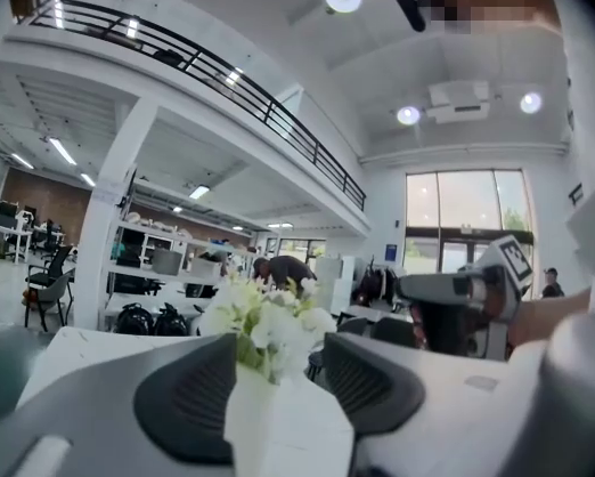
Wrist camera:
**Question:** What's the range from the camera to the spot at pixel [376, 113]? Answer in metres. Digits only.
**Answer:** 4.26

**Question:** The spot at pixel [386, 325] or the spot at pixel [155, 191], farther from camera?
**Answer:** spot at pixel [155, 191]

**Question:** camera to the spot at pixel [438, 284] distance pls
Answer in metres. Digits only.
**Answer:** 0.16

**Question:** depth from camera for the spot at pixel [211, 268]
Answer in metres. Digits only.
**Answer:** 1.81

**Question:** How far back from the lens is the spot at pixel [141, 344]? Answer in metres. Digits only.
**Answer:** 0.34

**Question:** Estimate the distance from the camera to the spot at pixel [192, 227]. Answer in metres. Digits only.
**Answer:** 5.68

